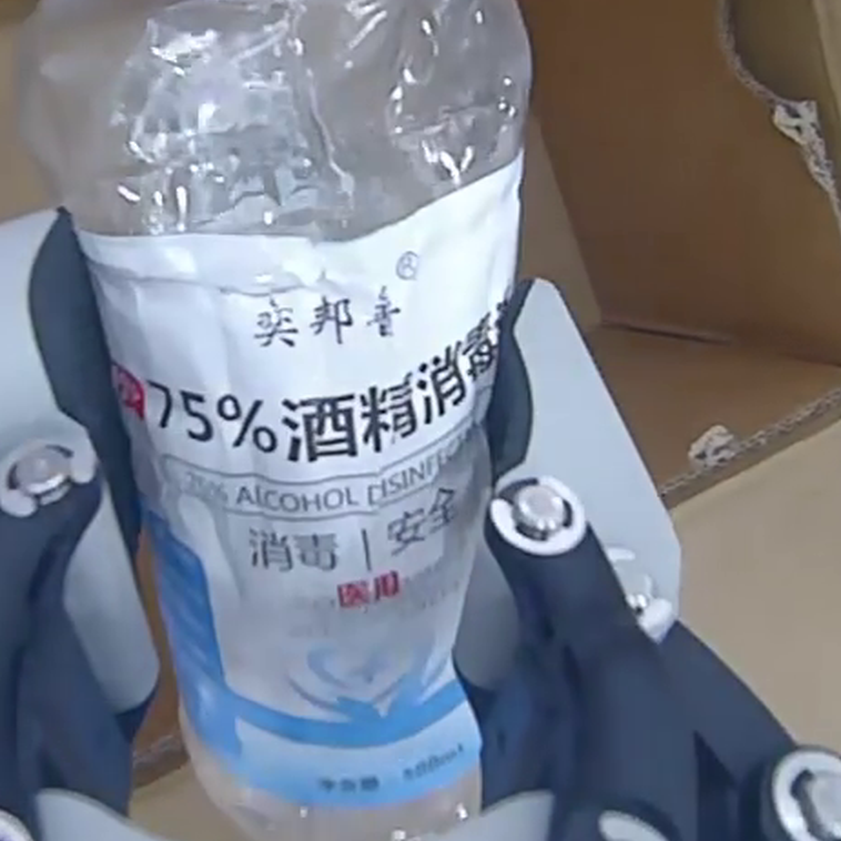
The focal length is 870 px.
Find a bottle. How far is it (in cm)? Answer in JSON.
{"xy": [284, 59], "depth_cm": 9.4}
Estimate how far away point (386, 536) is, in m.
0.116
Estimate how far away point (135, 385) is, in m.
0.115
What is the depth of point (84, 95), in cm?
9.8
